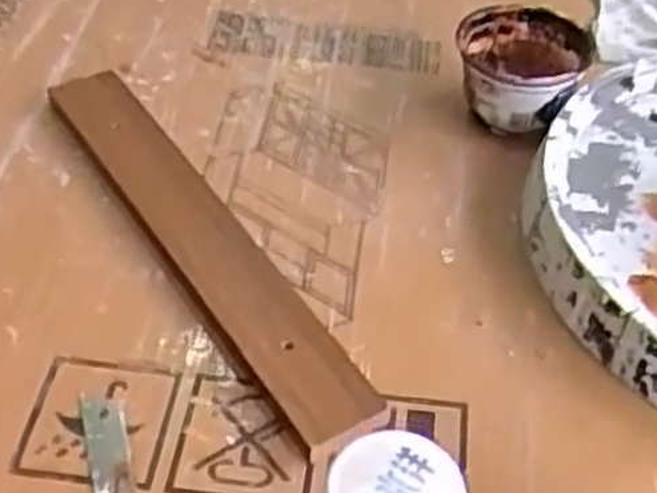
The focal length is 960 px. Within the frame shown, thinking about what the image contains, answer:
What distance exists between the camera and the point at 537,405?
44.5 cm

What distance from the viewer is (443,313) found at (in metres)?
0.485

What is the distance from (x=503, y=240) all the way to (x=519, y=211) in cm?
2.2

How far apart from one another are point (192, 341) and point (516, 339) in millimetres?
159

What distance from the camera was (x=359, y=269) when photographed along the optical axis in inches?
19.54

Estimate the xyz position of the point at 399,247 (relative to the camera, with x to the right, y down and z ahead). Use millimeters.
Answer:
(38, 0, 510)

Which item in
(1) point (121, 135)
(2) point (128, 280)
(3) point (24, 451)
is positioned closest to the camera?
(3) point (24, 451)

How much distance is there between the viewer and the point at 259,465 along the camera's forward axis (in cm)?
42.2

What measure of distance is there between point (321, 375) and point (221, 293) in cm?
7.0

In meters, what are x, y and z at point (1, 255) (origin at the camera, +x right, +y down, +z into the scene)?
(-0.167, 0.005, 0.500)

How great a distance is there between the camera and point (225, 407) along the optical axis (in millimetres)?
440

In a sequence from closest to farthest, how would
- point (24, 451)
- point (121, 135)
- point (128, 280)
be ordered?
1. point (24, 451)
2. point (128, 280)
3. point (121, 135)

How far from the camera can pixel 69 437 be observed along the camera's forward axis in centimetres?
42.8

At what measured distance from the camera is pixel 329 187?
0.530 metres

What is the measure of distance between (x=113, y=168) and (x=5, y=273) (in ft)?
0.287

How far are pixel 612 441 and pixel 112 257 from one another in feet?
0.861

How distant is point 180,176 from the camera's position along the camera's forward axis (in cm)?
53.0

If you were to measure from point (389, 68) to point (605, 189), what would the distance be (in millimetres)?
166

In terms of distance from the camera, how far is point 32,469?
1.375 feet

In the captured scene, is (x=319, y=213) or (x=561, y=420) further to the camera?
(x=319, y=213)

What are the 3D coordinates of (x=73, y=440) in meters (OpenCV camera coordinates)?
(-0.112, 0.085, 0.427)

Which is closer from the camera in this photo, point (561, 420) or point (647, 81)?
point (561, 420)
